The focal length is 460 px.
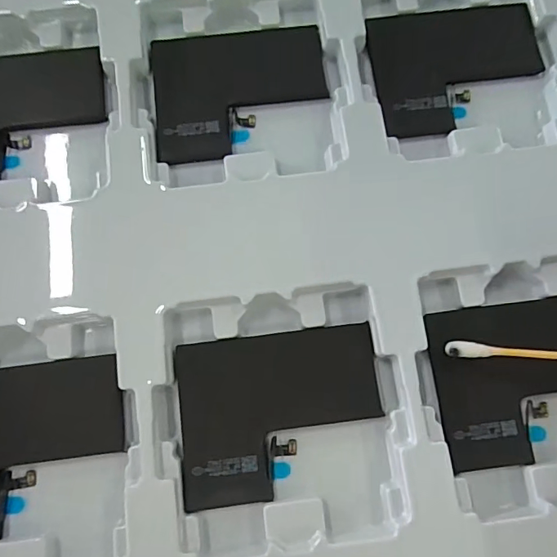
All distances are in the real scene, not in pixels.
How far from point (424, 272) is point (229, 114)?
0.352 feet

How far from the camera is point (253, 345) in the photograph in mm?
397

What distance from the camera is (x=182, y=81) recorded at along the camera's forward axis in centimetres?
21.0

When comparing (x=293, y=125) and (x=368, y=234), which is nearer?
(x=368, y=234)

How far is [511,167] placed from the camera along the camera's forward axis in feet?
0.634

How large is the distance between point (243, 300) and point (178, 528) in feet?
0.275

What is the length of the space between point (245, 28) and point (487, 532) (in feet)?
0.750

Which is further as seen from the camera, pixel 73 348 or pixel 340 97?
pixel 340 97

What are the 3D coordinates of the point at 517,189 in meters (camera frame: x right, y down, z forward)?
(0.099, -0.037, 0.191)

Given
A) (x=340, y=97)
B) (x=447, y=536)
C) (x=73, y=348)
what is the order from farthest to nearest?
(x=340, y=97), (x=73, y=348), (x=447, y=536)

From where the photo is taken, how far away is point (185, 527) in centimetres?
16.6

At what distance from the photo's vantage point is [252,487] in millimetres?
172

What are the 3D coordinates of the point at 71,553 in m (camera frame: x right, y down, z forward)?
(-0.076, 0.100, 0.169)

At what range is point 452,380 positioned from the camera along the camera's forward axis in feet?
0.595

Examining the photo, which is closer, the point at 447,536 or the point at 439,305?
the point at 447,536

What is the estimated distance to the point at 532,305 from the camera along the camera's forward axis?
0.192 m

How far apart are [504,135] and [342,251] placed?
9.2 cm

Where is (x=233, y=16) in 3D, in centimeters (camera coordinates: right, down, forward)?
(-2.1, -12.0, 21.2)

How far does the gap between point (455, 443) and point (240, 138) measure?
15.2 cm

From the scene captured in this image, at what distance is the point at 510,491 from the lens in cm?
17.6

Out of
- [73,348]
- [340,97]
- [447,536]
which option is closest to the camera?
[447,536]

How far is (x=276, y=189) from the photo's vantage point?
0.189m

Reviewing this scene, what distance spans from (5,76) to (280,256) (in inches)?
6.45
